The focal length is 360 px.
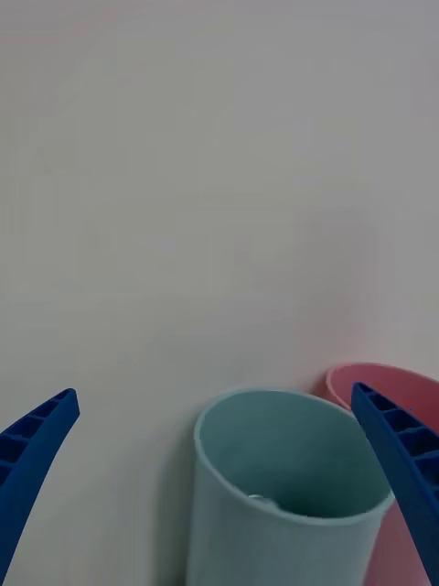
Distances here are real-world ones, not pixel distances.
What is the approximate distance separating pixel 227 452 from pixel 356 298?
0.228m

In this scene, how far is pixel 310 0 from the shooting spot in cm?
30.0

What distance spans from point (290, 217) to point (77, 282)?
201 millimetres

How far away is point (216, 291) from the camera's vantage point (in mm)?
312

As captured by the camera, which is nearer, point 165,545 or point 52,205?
point 52,205

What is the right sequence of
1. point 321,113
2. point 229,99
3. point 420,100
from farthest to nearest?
1. point 420,100
2. point 321,113
3. point 229,99

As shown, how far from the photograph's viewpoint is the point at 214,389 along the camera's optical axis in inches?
13.30

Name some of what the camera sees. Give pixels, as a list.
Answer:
- can [258, 499]

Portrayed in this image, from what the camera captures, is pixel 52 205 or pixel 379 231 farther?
pixel 379 231

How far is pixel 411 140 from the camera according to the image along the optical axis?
41.4 centimetres

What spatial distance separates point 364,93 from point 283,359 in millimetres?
282

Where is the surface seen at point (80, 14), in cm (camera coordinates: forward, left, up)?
(21.3, 8.2, 16.8)

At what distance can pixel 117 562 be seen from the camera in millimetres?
324

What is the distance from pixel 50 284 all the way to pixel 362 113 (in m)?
0.337

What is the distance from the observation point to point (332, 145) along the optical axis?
0.350 meters

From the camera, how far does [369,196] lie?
15.60 inches

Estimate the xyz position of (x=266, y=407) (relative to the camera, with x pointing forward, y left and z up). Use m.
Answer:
(0.363, -0.049, -0.114)

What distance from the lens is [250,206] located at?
312mm
